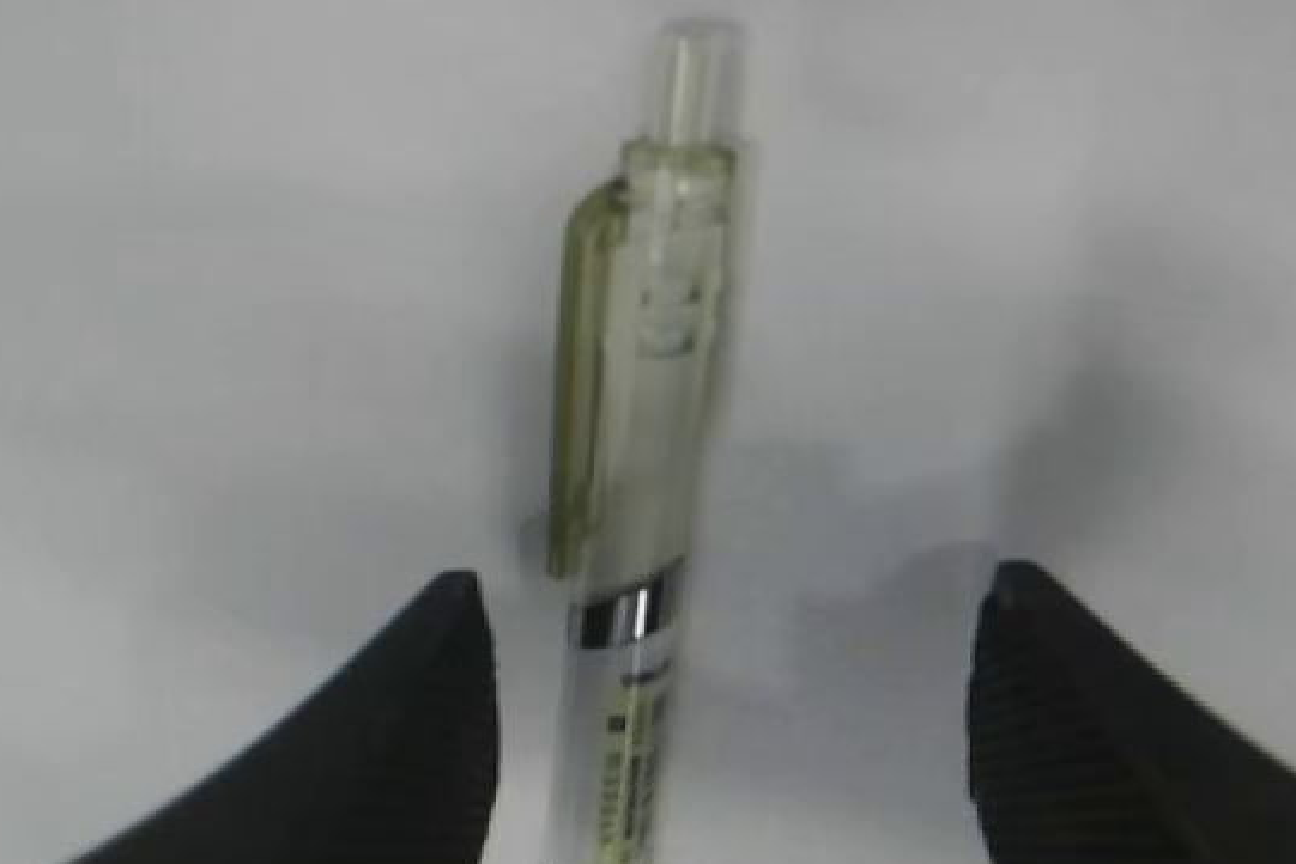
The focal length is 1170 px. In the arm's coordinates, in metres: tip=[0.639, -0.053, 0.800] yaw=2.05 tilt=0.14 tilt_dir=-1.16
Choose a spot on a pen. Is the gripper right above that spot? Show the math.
Pen: at (638, 546)
Going straight down, the gripper lands at: (733, 558)
Gap right in the picture ~ -0.010 m
Gap up in the picture ~ 0.005 m
Picture right, in the arm's axes = (cos(yaw), sin(yaw)) = (cos(2.05), sin(2.05)) = (-0.461, 0.887)
Picture up, in the arm's axes = (-sin(yaw), cos(yaw)) = (-0.887, -0.461)
Move = gap right * picture right + gap up * picture up = -0.010 * (-0.461, 0.887) + 0.005 * (-0.887, -0.461) = (0.000, -0.011) m
New position = tip + move = (0.639, -0.053) + (0.000, -0.011) = (0.639, -0.064) m
Length of the move = sqrt(0.000**2 + (-0.011)**2) = 0.011 m
Lined up (within 0.02 m)? 0.011 < 0.02, so yes
